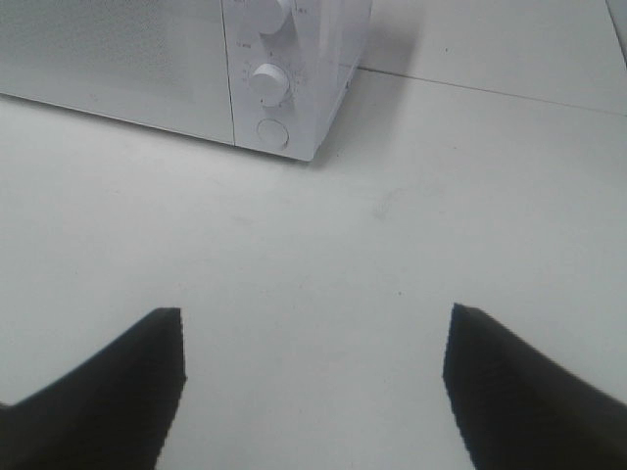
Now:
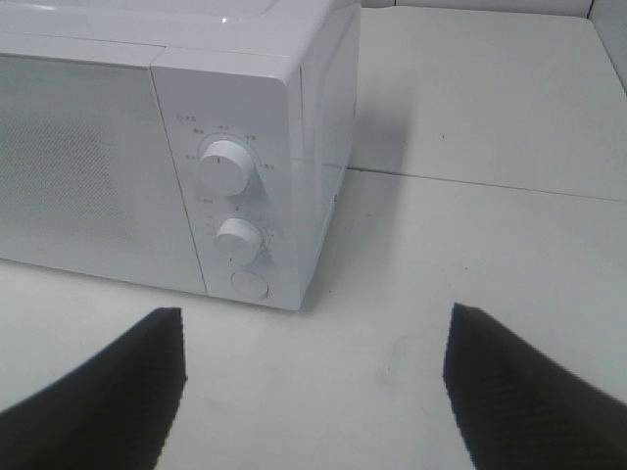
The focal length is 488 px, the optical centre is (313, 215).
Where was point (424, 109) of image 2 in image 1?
[431, 27]
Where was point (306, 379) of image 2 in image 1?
[314, 211]
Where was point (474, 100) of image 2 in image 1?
[477, 24]
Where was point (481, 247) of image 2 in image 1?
[469, 134]
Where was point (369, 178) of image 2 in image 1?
[377, 77]
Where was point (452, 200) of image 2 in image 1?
[448, 99]
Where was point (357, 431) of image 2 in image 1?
[354, 246]
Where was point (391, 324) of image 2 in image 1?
[387, 181]
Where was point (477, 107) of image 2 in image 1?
[479, 30]
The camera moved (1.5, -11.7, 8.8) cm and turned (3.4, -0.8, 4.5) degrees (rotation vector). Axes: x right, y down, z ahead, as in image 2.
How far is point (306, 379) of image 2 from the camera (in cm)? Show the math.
Same point in image 1: (314, 211)
Lens distortion: small
Without the rotation = (314, 211) rotated by (-3.4, 0.8, -4.5) degrees = (322, 240)
Disparity in y = 240 - 379 = -139 px
Pixels from centre = 240 - 215 = 25 px
Depth = (focal length * move down - pixels from centre * move ahead) / disparity = (488 * (-11.7) - 25 * 8.8) / (-139) = (-5709.6 - 220) / (-139) = -5929.6 / (-139) = 42.7 cm
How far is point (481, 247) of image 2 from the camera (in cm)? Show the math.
Same point in image 1: (469, 134)
Lens distortion: small
Without the rotation = (469, 134) rotated by (-3.4, 0.8, -4.5) degrees = (469, 151)
Disparity in y = 151 - 247 = -96 px
Pixels from centre = 151 - 215 = -64 px
Depth = (focal length * move down - pixels from centre * move ahead) / disparity = (488 * (-11.7) - (-64) * 8.8) / (-96) = (-5709.6 - (-563.2)) / (-96) = -5146.4 / (-96) = 53.6 cm
